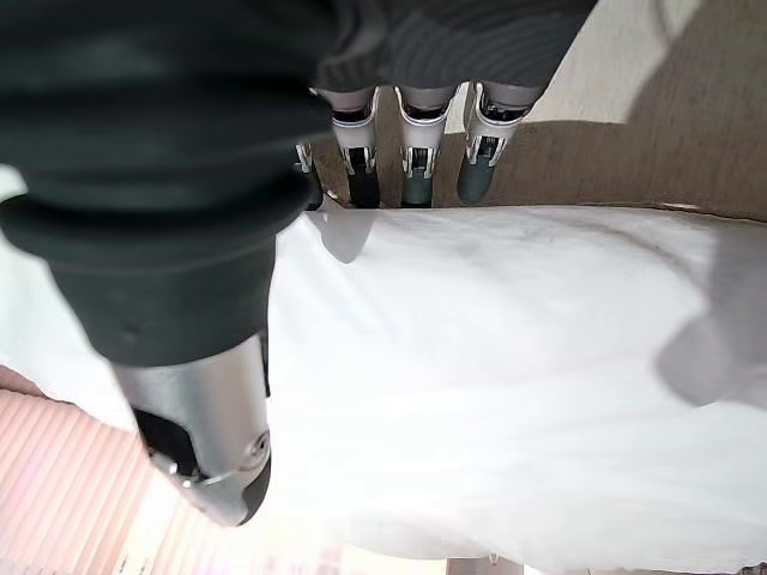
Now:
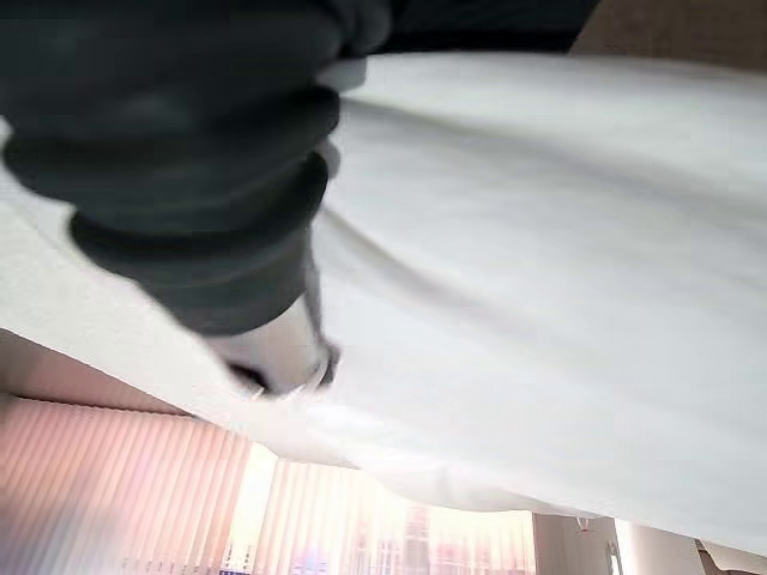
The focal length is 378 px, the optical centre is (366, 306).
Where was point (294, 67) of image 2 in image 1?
on the gripper
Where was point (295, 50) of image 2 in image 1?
on the gripper
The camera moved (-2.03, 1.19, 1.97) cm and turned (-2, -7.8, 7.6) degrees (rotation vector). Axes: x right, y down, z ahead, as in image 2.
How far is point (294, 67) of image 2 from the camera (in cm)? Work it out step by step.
Match in image 1: it moves with the camera, so can't triangulate
Depth by eye ≈ 10.8 cm
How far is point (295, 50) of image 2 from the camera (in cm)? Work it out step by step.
Match in image 1: it moves with the camera, so can't triangulate
Depth by eye ≈ 10.5 cm
